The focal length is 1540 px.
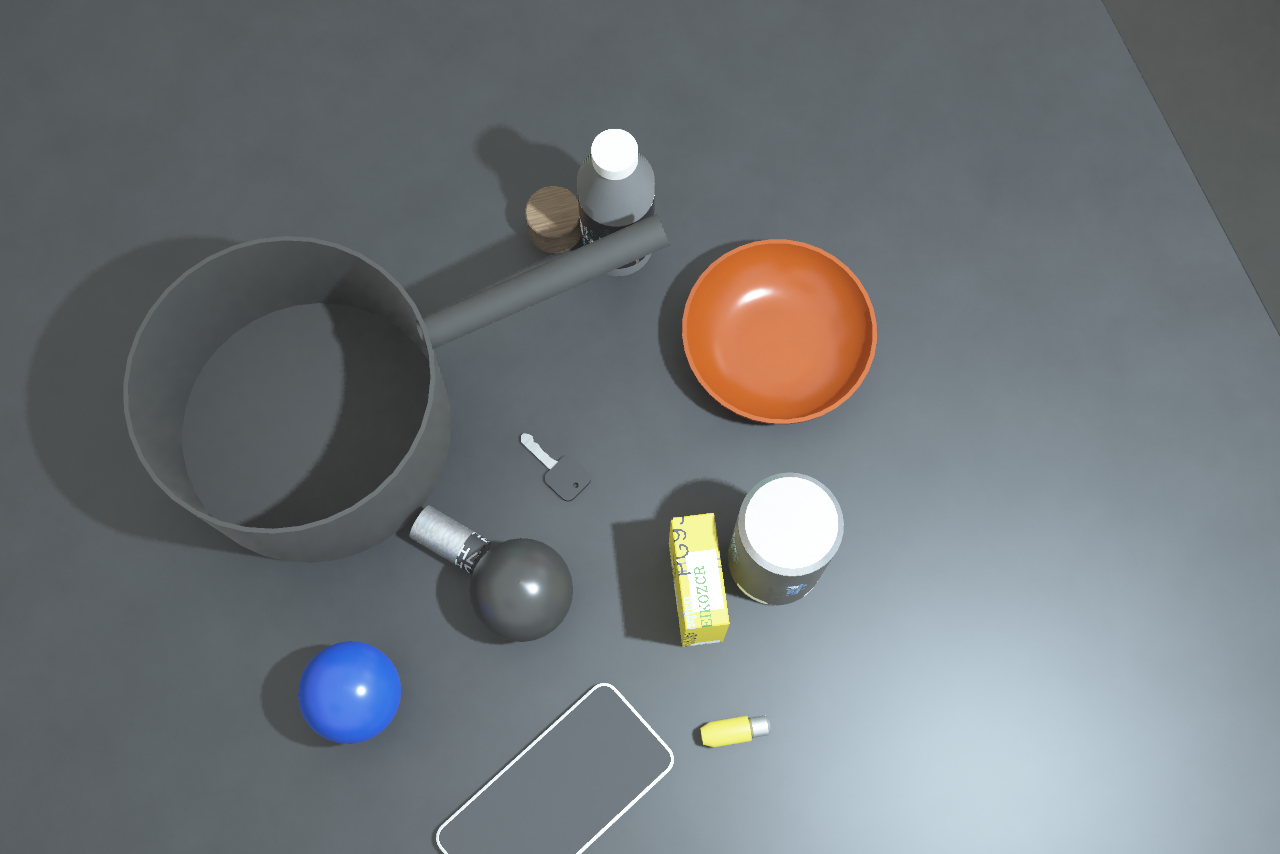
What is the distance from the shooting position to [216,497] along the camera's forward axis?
3.551 ft

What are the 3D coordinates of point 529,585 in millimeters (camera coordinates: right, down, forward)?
(-72, 103, 1001)

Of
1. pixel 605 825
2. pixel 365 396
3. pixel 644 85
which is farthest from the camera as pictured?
pixel 644 85

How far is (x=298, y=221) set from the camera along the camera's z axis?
114.3cm

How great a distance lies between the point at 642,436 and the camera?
1.099m

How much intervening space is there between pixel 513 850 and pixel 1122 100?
710 mm

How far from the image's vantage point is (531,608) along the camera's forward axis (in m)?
1.002

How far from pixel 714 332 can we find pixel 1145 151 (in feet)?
1.175

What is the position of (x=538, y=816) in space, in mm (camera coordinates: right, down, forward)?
(-67, 258, 1020)

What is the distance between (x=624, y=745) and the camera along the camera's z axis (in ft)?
3.386

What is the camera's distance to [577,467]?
108.9cm

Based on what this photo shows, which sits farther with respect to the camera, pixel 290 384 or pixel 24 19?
pixel 24 19

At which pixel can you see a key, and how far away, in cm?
(560, 471), 108.8 cm

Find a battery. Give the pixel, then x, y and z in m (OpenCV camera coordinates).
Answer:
[449,538], at (-0.130, 0.076, 1.052)

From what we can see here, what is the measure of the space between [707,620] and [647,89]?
0.428m

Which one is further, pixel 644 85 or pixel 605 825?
pixel 644 85

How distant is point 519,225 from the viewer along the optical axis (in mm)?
1142

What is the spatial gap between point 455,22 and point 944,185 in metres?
0.394

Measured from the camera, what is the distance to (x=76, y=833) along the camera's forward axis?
1.024 meters
